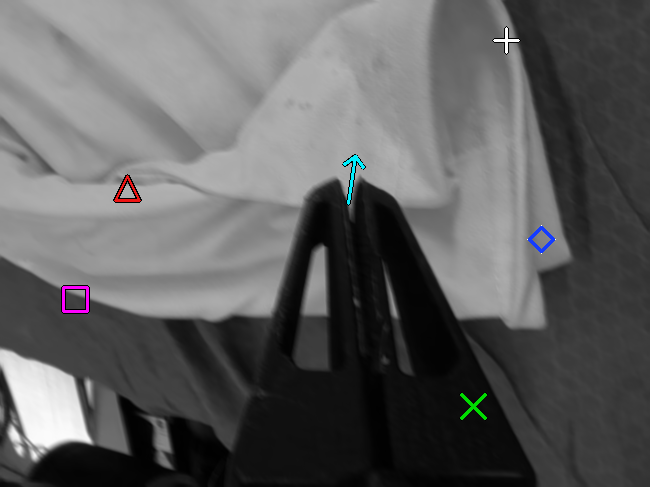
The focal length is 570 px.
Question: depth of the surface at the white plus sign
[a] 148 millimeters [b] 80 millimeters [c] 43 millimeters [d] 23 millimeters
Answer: a

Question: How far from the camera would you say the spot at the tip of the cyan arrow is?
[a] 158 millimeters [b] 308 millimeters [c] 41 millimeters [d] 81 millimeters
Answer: a

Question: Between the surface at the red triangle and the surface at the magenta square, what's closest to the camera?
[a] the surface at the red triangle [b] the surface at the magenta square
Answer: a

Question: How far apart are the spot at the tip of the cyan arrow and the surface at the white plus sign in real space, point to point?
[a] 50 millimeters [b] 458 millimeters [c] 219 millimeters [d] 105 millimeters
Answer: a

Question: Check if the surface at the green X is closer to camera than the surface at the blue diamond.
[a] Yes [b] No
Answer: a

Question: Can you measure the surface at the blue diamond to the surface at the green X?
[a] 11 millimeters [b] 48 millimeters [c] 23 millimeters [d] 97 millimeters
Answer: d

